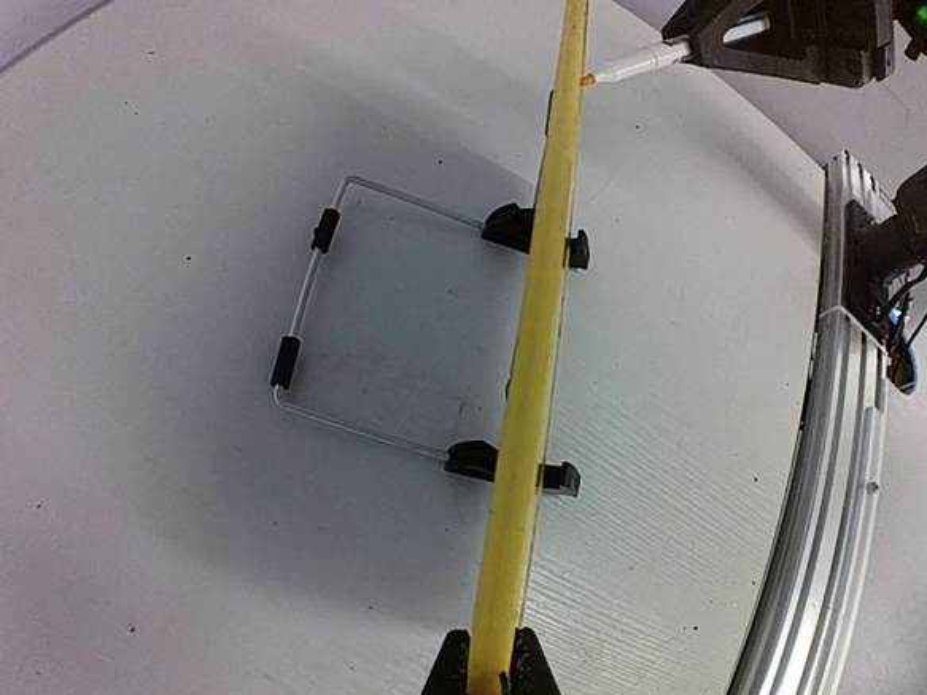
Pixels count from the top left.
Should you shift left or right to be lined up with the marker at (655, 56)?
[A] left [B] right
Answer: B
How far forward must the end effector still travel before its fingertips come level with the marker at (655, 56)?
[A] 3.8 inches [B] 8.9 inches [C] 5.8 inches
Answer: C
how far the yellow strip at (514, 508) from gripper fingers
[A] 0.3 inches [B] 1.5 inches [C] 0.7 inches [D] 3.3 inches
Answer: B
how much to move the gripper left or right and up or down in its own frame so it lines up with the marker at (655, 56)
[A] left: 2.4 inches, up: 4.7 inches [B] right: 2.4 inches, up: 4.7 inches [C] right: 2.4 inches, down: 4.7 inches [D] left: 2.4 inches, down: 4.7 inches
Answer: B
